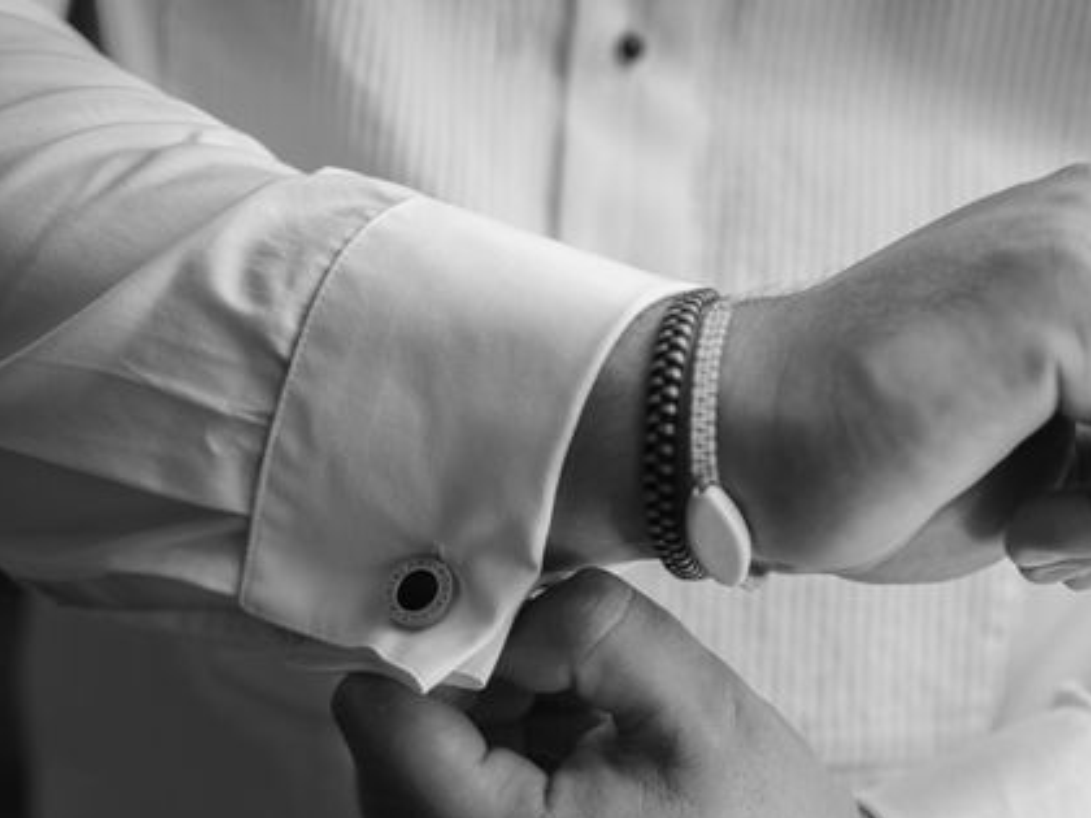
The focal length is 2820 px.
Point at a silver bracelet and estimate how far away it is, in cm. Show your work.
Pixel: (707, 492)
Opposite edges: (705, 307), (718, 582)
Span in the image = √((718 - 705)² + (582 - 307)²) = 275 px
Physical span ≈ 6.4 cm
Distance = focal length · physical span / span in the image = 2820 · 6.4 / 275 = 65.6 cm
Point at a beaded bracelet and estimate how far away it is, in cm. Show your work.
Pixel: (671, 434)
Opposite edges: (666, 567), (679, 294)
Span in the image = √((679 - 666)² + (567 - 294)²) = 273 px
Physical span ≈ 6.4 cm
Distance = focal length · physical span / span in the image = 2820 · 6.4 / 273 = 66.1 cm
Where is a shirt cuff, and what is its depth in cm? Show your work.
Pixel: (427, 432)
Opposite edges: (338, 645), (515, 229)
Span in the image = √((515 - 338)² + (645 - 229)²) = 452 px
Physical span ≈ 10.8 cm
Distance = focal length · physical span / span in the image = 2820 · 10.8 / 452 = 67.4 cm
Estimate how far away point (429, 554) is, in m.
0.684
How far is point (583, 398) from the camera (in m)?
0.661
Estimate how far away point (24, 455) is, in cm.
70.6
